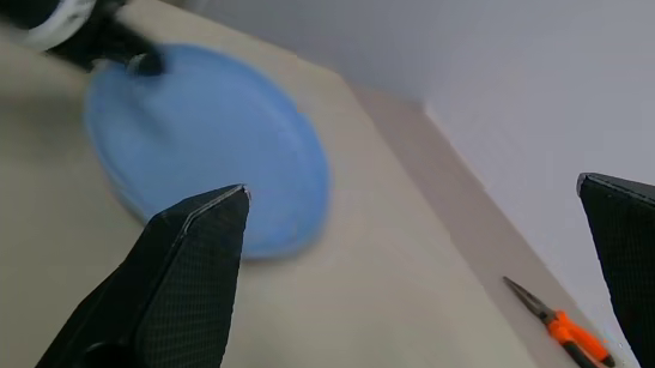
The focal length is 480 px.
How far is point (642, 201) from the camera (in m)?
0.08
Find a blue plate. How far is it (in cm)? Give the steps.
Location: (162, 145)
Edges: (86, 100), (329, 191)
Size in the image = √((329 − 86)² + (191 − 100)²) = 259 px
True size ≈ 20.2 cm
Depth = focal length × true size ÷ size in the image = 480 × 20.2 ÷ 259 = 37.4 cm
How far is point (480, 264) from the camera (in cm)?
53.0
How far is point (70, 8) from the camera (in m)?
0.25
